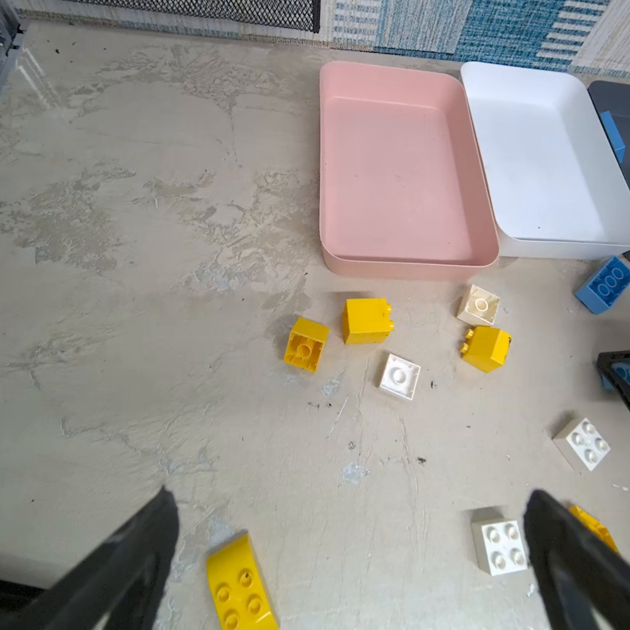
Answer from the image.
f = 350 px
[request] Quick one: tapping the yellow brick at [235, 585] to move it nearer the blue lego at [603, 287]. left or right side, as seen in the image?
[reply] left
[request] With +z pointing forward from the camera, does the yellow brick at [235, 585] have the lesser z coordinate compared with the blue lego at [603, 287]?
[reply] yes
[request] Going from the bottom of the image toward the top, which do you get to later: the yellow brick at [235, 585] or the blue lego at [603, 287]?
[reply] the blue lego
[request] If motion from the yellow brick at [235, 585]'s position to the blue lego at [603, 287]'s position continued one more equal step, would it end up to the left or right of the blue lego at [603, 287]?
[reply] right
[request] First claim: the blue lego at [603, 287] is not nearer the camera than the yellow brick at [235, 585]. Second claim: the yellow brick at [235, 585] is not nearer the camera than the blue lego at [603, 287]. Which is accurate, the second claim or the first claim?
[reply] the first claim
